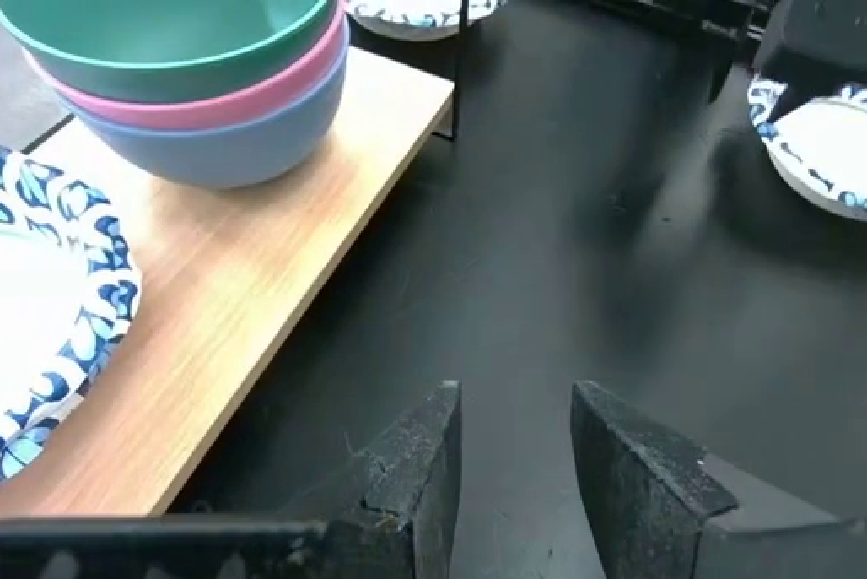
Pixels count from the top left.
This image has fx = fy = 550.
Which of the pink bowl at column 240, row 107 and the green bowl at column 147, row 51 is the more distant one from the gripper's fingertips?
the green bowl
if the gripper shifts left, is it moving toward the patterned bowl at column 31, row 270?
yes
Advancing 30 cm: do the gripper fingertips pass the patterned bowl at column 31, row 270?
yes
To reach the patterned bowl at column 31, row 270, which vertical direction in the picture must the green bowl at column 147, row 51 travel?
down
